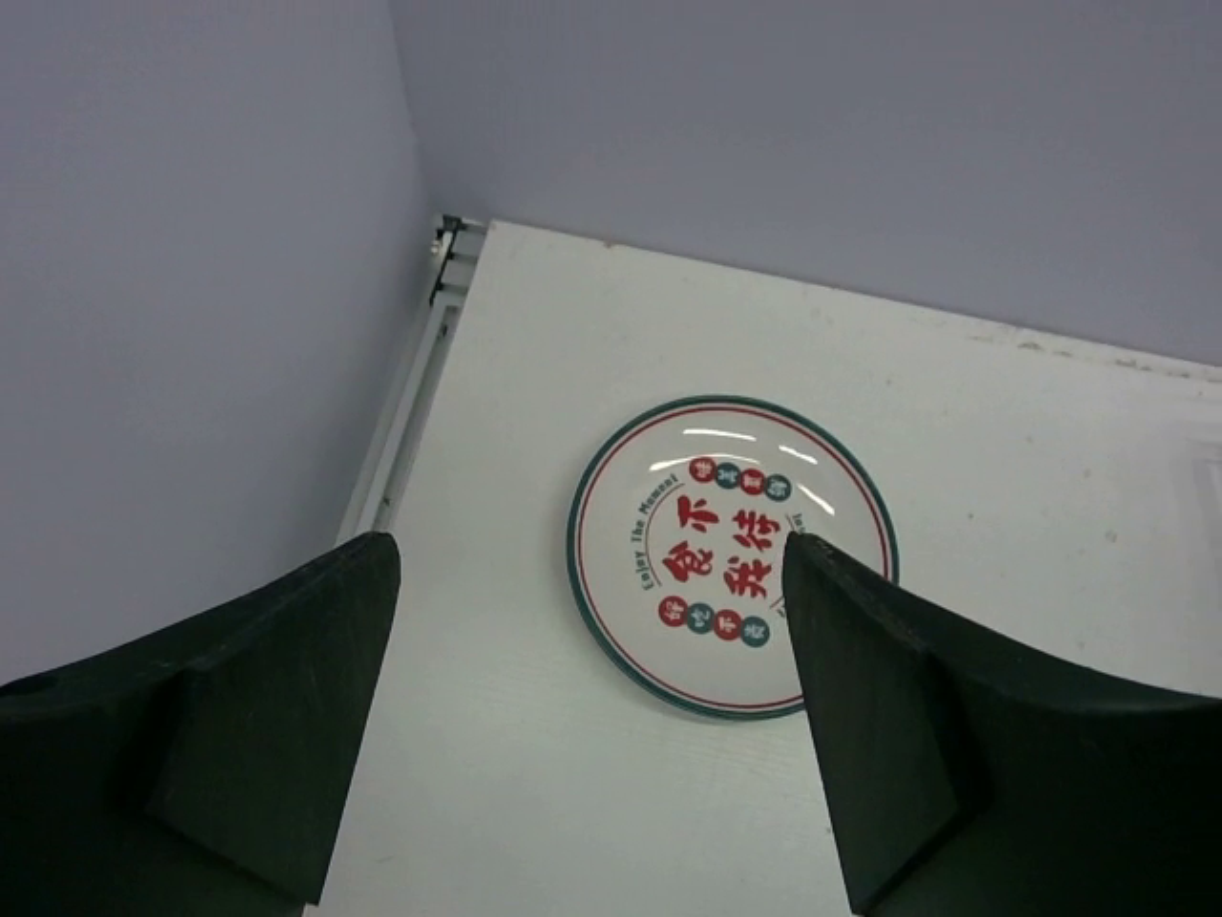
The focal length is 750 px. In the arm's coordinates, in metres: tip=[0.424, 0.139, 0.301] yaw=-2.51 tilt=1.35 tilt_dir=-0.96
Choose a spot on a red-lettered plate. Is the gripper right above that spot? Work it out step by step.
Red-lettered plate: pixel (734, 556)
Spot straight below the gripper: (562, 739)
Error right in the picture ≈ 0.101 m
Error up in the picture ≈ 0.104 m
Picture right, in the arm's axes = (cos(yaw), sin(yaw)) = (cos(-2.51), sin(-2.51)) = (-0.807, -0.590)
Picture up, in the arm's axes = (-sin(yaw), cos(yaw)) = (0.590, -0.807)
Move = error right × picture right + error up × picture up = 0.101 × (-0.807, -0.590) + 0.104 × (0.590, -0.807) = (-0.020, -0.144) m
Goal = tip + move = (0.424, 0.139) + (-0.020, -0.144) = (0.404, -0.005) m
Distance to move = √((-0.020)² + (-0.144)²) = 0.145 m
Lined up (within 0.02 m)? 0.145 ≥ 0.02, so no
